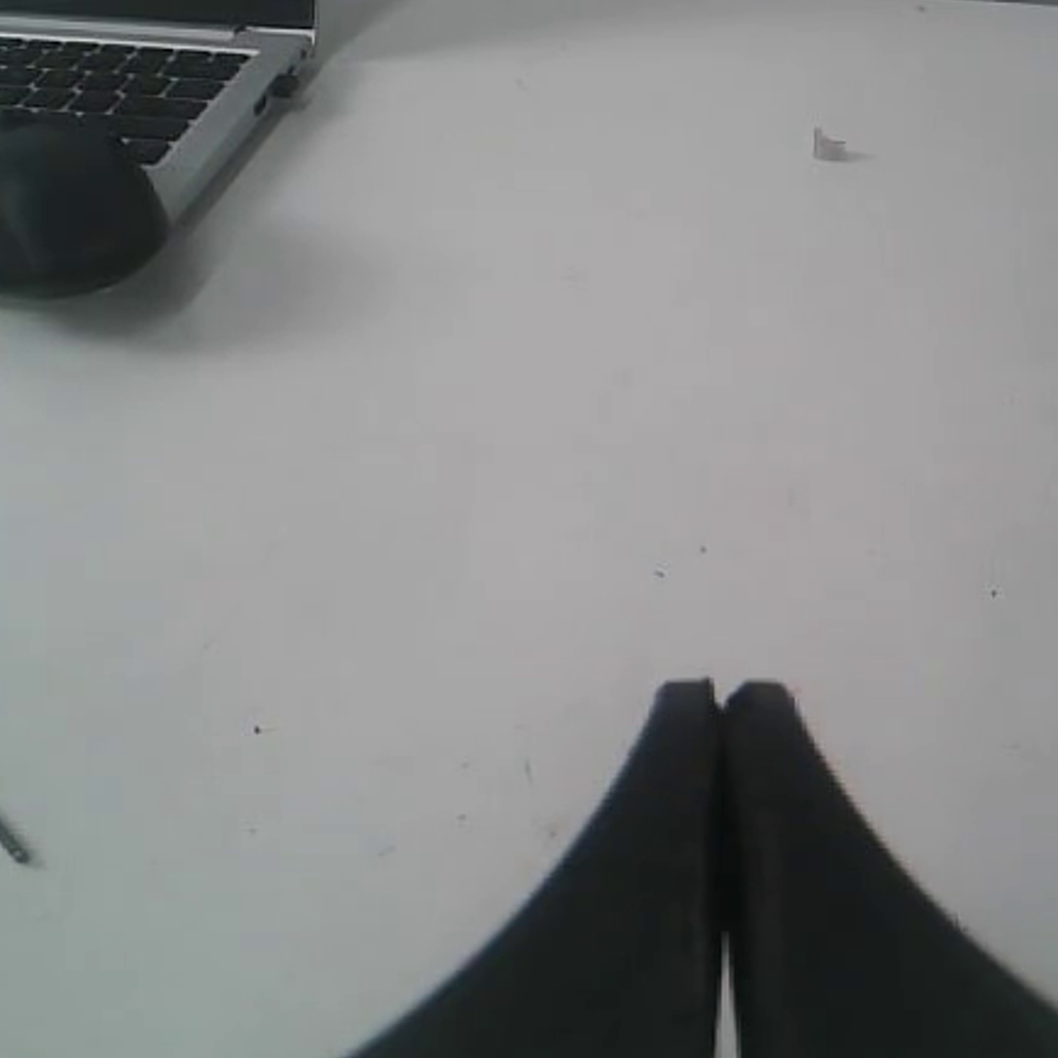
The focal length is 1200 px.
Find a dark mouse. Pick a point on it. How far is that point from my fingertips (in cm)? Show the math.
Where the fingertips would meet: pixel (721, 768), depth ≈ 12.0 cm
Dark mouse: pixel (40, 208), depth ≈ 36.6 cm
Forward = object depth − fingertip depth = 36.6 − 12.0 = 24.6 cm
Right of the fingertips ≈ -20.2 cm
Down from the fingertips ≈ -10.4 cm
Total distance = √(forward² + right² + down²) = √(24.6² + (-20.2)² + (-10.4)²) = 33.5 cm
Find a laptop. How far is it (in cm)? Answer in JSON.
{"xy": [113, 42], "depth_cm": 51.4}
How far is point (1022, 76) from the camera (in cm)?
58.9
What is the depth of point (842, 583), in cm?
31.5
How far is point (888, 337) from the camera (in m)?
0.408
